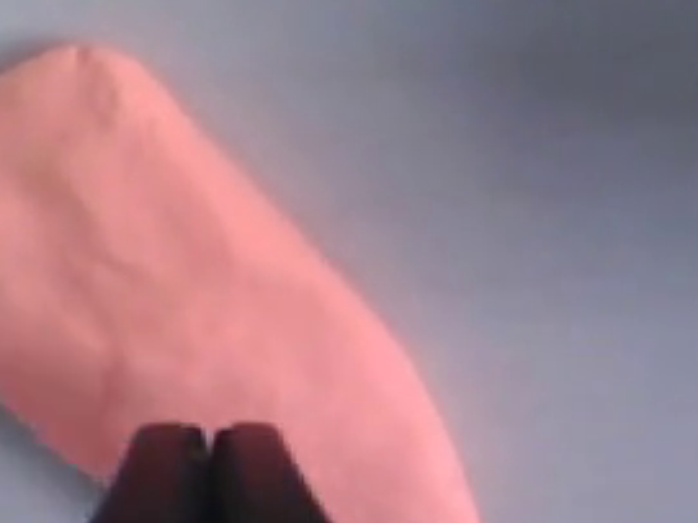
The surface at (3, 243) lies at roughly 14 centimeters from the camera.
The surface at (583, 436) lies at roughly 15 centimeters from the camera.
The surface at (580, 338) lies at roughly 15 centimeters from the camera.
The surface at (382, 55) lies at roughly 14 centimeters from the camera.
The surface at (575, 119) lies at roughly 14 centimeters from the camera.
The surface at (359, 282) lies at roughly 15 centimeters from the camera.
